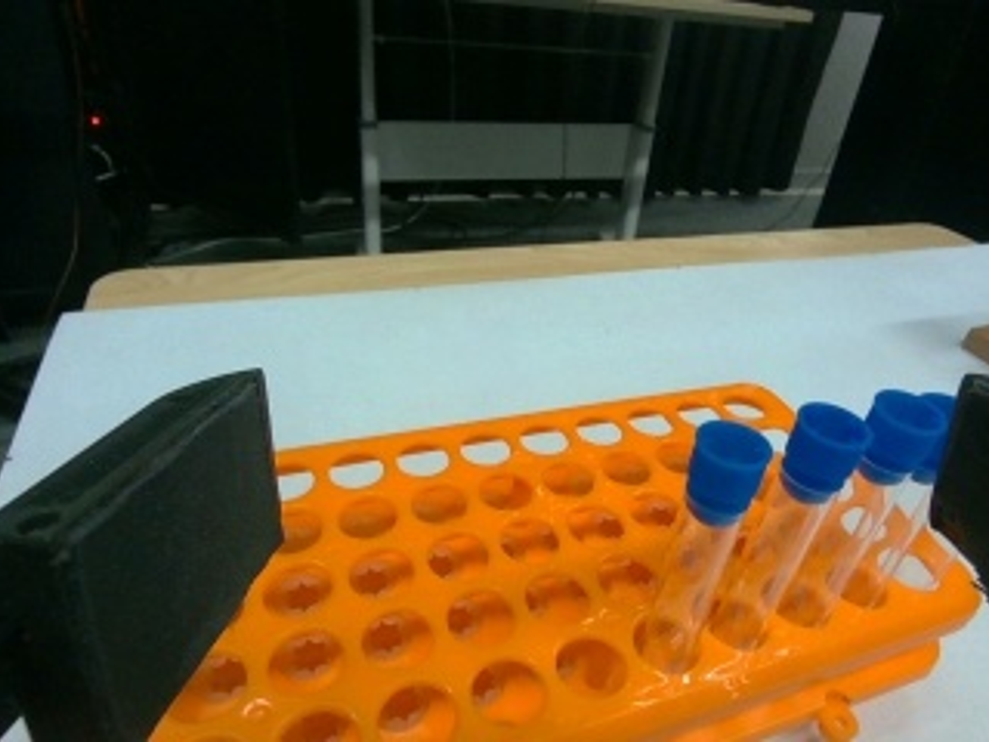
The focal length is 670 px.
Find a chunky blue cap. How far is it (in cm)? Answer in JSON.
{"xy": [907, 425], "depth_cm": 15.9}
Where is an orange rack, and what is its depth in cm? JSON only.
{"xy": [452, 595], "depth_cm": 18.7}
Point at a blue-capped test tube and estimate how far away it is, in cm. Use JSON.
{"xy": [734, 452], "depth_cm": 14.3}
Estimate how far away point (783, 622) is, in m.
0.190
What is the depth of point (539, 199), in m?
2.375
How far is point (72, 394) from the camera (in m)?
0.315
